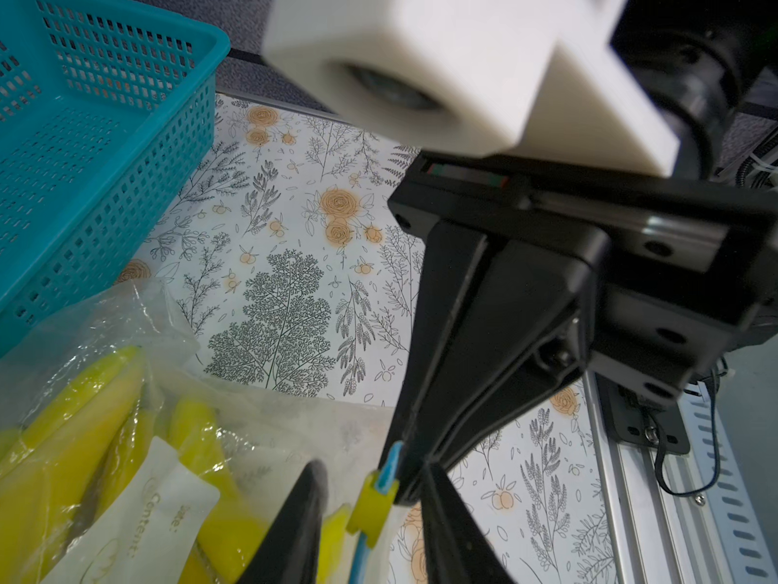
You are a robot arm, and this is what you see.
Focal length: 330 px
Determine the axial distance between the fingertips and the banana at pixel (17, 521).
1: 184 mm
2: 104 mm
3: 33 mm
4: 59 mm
3
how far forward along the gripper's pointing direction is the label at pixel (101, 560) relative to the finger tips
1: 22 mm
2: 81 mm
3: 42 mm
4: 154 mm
1
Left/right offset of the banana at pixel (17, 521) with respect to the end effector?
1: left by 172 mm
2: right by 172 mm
1
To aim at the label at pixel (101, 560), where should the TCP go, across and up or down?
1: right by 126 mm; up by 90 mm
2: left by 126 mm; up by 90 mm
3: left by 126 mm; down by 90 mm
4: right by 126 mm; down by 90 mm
3
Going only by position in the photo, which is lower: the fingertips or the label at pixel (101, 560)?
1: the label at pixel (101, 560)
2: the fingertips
1
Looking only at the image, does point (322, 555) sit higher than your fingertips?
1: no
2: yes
1
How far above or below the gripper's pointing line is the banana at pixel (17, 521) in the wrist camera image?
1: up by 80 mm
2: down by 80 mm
2
